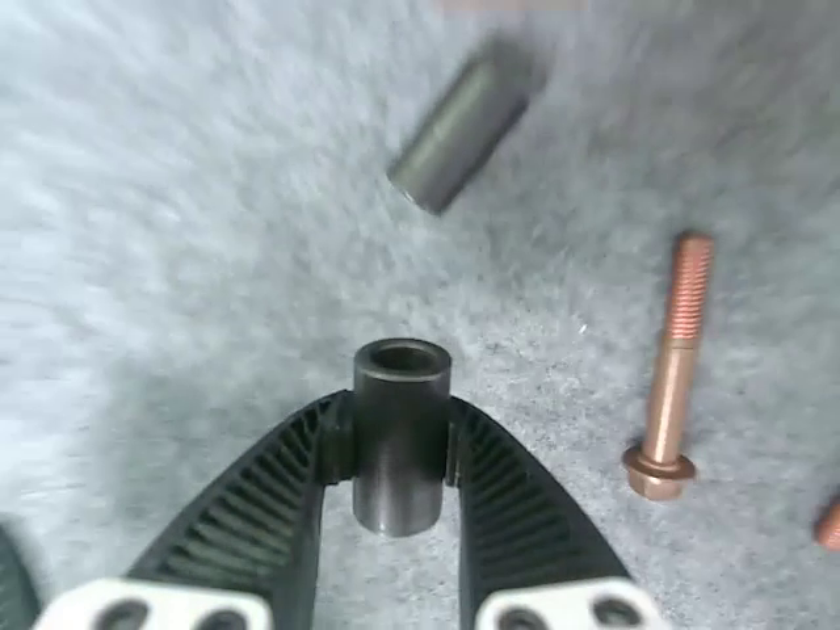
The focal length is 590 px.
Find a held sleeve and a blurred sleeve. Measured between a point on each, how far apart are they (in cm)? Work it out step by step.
Held sleeve: at (402, 381), depth ≈ 10.9 cm
Blurred sleeve: at (463, 125), depth ≈ 13.6 cm
Difference across the image ≈ 5.7 cm
Depth difference = 13.6 - 10.9 = 2.7 cm
Distance = √(difference across the image² + depth difference²) = √(5.7² + 2.7²) = 6.3 cm
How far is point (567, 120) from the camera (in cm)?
14.9
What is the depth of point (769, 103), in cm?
14.5
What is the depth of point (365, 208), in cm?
15.9
